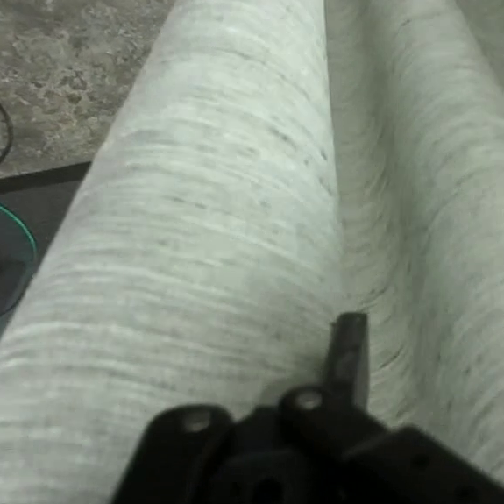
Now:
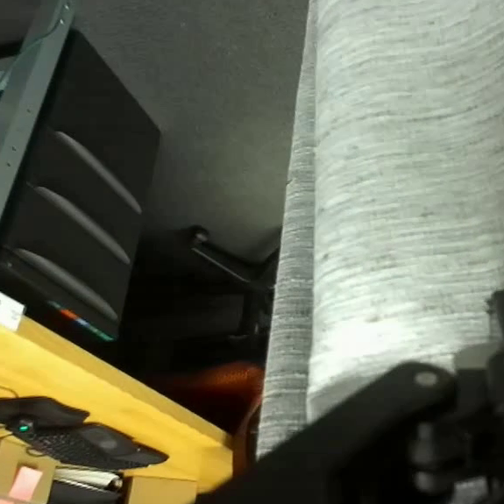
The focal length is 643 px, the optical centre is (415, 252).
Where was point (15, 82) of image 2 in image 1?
out of view
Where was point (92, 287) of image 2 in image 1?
out of view
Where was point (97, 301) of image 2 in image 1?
out of view
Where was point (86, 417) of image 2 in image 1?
out of view
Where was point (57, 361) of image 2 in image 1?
out of view
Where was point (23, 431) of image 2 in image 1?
out of view
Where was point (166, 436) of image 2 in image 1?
out of view
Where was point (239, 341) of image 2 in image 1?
out of view
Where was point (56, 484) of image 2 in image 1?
out of view
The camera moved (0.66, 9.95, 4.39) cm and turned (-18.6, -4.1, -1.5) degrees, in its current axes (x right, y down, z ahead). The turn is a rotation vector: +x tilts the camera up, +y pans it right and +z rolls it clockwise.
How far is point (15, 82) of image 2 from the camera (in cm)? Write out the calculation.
Same point in image 1: out of view, so can't triangulate
Depth ≈ 136.2 cm
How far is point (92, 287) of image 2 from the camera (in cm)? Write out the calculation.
Same point in image 1: out of view, so can't triangulate
Depth ≈ 145.7 cm
